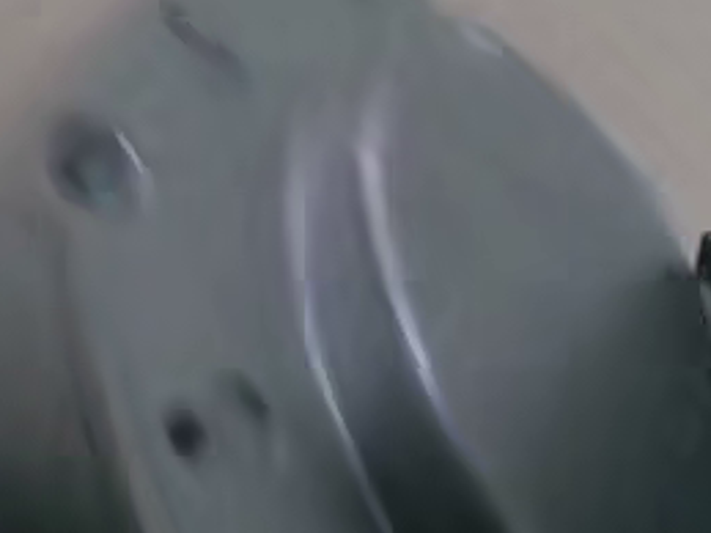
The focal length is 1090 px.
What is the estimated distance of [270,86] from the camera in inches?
3.42

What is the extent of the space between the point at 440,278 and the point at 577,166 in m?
0.027

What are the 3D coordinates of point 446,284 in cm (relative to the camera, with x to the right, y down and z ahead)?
(0.7, 0.1, 8.4)

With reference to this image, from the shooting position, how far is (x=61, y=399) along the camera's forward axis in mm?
70

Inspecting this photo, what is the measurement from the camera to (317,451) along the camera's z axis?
0.073 meters

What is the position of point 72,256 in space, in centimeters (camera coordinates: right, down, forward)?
(-1.9, -0.1, 7.2)

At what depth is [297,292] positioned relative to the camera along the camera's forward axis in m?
0.077

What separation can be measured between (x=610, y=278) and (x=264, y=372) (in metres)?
0.039

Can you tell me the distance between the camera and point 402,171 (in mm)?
88

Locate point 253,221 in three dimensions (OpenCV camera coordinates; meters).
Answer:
(-0.007, -0.003, 0.078)

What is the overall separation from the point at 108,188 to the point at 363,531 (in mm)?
29

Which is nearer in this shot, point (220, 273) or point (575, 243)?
point (220, 273)

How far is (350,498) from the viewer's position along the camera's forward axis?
0.073 meters

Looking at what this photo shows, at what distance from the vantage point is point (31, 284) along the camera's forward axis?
7.3 centimetres

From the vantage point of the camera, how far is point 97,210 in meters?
0.074

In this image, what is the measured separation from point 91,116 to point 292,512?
1.23 inches

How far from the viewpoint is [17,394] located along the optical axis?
7.1 cm
